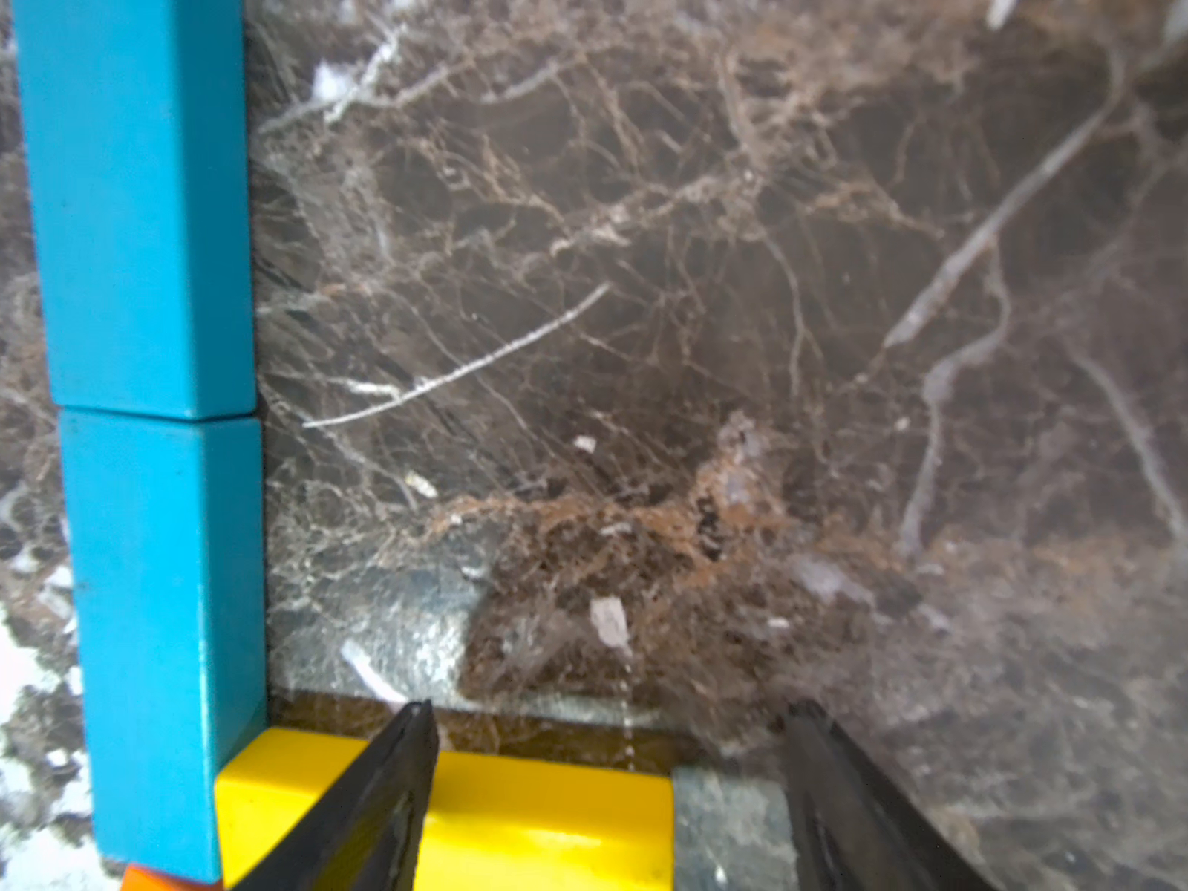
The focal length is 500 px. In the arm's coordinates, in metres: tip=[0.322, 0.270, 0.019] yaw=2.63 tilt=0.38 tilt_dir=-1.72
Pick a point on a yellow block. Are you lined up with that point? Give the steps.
Yellow block: pixel (517, 817)
Where the gripper would land: (614, 711)
Gap right in the image: about -0.015 m
Gap up in the image: about -0.010 m
Image right, in the arm's axes = (cos(yaw), sin(yaw)) = (cos(2.63), sin(2.63)) = (-0.872, 0.490)
Image up, in the arm's axes = (-sin(yaw), cos(yaw)) = (-0.490, -0.872)
Move = gap right * image right + gap up * image up = -0.015 * (-0.872, 0.490) + (-0.010) * (-0.490, -0.872) = (0.018, 0.001) m
Target = tip + move = (0.322, 0.270) + (0.018, 0.001) = (0.340, 0.271) m
Distance to move = sqrt(0.018^2 + 0.001^2) = 0.018 m
Lined up (within 0.02 m)? 0.018 < 0.02, so yes
